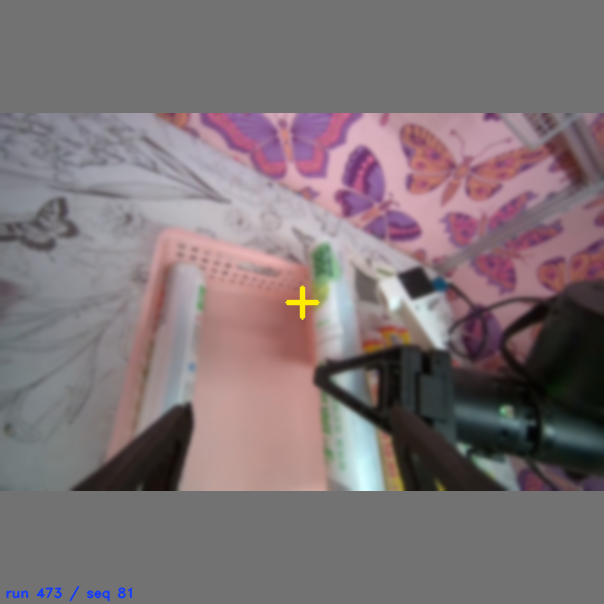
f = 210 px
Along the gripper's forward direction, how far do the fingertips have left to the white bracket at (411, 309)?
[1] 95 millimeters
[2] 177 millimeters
[1]
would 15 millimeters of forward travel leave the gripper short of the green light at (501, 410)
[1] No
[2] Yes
[2]
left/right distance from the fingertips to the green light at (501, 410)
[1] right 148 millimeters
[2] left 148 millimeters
[1]
